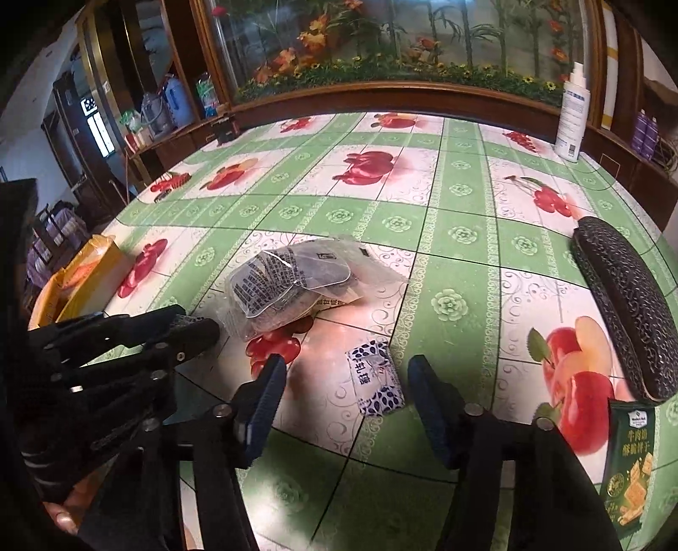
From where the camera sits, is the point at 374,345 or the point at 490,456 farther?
the point at 374,345

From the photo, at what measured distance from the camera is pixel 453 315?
0.141 meters

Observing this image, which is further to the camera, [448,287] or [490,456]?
[448,287]

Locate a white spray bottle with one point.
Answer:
(573,115)

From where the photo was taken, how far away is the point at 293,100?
0.951 meters

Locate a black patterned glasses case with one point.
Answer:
[622,305]

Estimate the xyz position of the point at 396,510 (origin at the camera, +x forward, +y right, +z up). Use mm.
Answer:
(83, 22, -96)

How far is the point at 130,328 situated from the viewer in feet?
0.388

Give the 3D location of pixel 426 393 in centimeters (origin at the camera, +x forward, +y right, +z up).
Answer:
(8.4, 2.9, -3.6)

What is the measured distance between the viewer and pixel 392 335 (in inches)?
5.54

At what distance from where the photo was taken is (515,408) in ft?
0.330

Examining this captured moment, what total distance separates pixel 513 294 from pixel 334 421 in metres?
0.129

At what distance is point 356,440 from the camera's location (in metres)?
0.108

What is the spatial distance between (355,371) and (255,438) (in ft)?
0.185

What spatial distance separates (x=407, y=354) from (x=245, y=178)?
296mm

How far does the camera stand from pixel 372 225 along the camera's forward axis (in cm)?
19.8

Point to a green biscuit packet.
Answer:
(629, 466)

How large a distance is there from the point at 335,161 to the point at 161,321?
0.824 feet

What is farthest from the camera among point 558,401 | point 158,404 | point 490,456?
point 558,401

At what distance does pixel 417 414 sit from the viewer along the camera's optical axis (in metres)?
0.111
